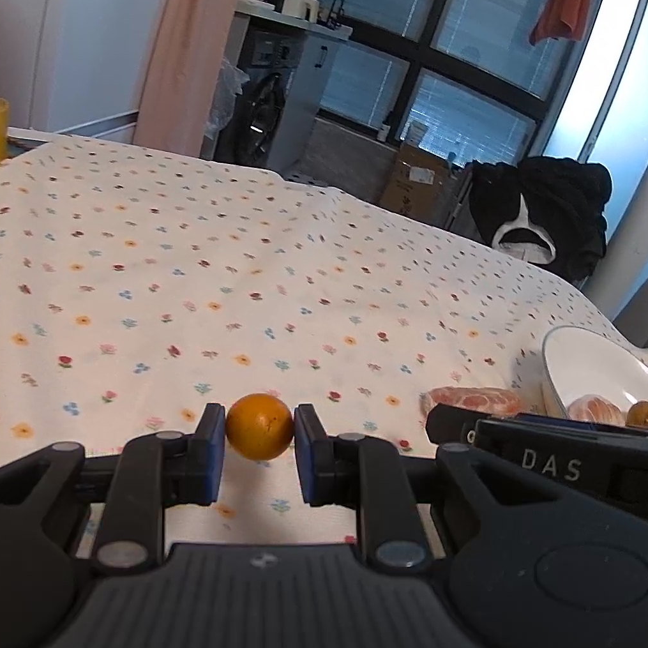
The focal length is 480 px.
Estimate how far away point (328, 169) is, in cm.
278.4
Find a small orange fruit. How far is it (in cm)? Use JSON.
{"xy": [260, 427], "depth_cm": 13.8}
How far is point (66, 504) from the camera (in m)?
0.08
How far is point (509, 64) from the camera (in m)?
2.18
